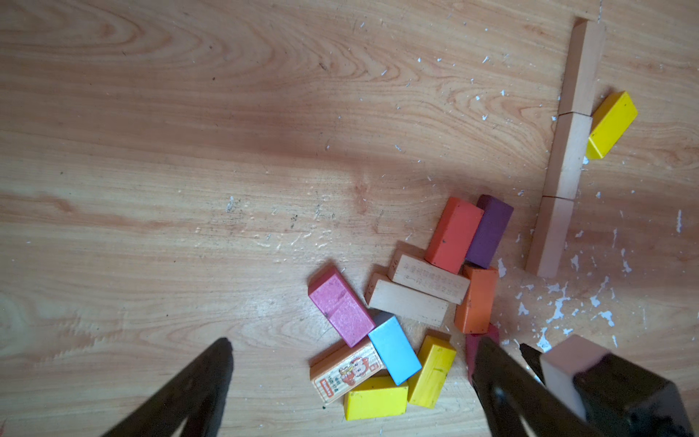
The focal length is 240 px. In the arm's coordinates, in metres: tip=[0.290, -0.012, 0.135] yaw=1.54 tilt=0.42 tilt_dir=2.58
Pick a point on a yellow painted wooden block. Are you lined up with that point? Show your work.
Yellow painted wooden block: at (612, 125)
Going straight down, the gripper lands at: (322, 258)
Offset right in the picture ≈ 0.288 m
Offset up in the picture ≈ 0.114 m
Picture right, in the arm's axes = (cos(yaw), sin(yaw)) = (cos(1.54), sin(1.54)) = (0.031, 1.000)
Picture up, in the arm's axes = (-sin(yaw), cos(yaw)) = (-1.000, 0.031)
Move = offset right · picture right + offset up · picture up = 0.288 · (0.031, 1.000) + 0.114 · (-1.000, 0.031) = (-0.105, 0.292) m
Goal = tip + move = (0.290, -0.012) + (-0.105, 0.292) = (0.185, 0.280) m
Distance to move = √((-0.105)² + 0.292²) = 0.310 m
Lined up (within 0.02 m)? 0.310 ≥ 0.02, so no
